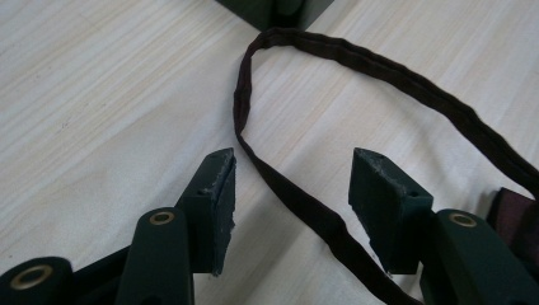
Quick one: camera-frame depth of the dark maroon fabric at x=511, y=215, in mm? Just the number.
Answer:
134
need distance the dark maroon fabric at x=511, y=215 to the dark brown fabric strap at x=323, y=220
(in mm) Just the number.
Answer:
93
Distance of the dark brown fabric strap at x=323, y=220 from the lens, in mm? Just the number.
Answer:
130
